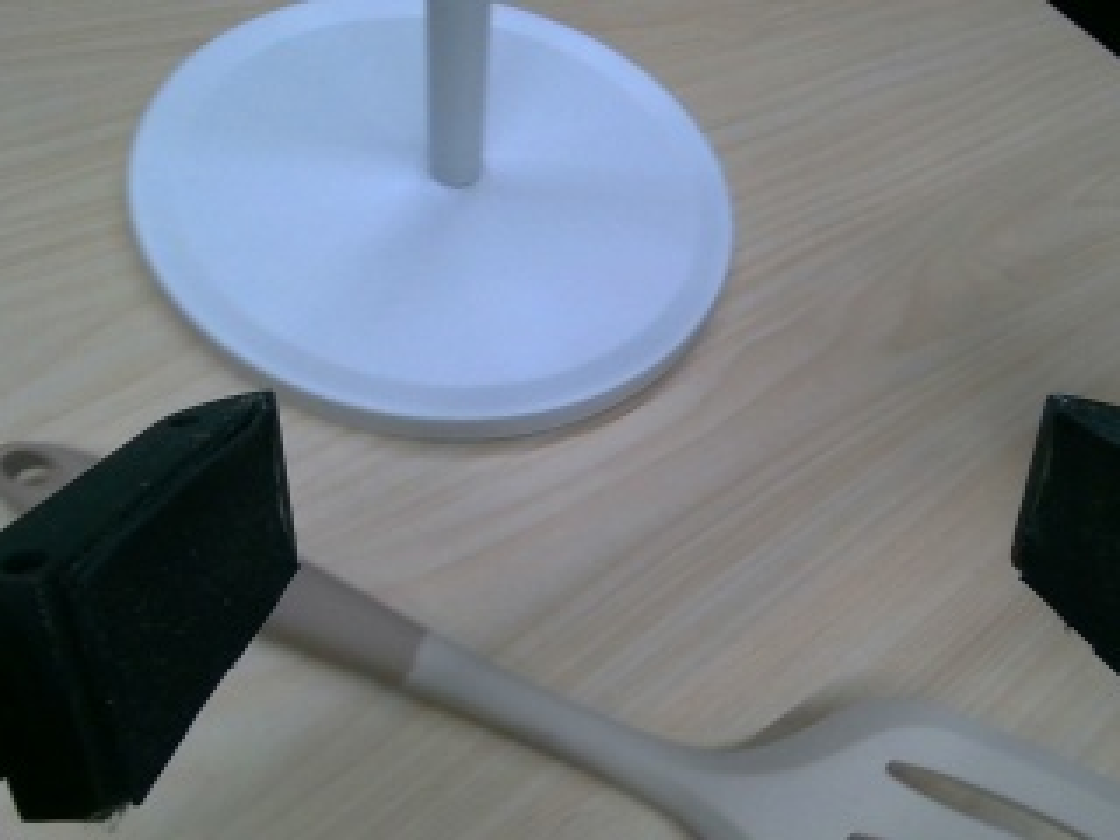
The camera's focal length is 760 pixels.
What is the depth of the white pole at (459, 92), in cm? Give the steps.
Actual span: about 1.8 cm
Edges: (428, 92), (484, 92)
Span in the image = 484 - 428 = 56 px
Distance = focal length * actual span / span in the image = 760 * 1.8 / 56 = 24.4 cm
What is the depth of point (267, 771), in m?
0.18
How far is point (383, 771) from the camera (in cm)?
18.1
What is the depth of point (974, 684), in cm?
22.4
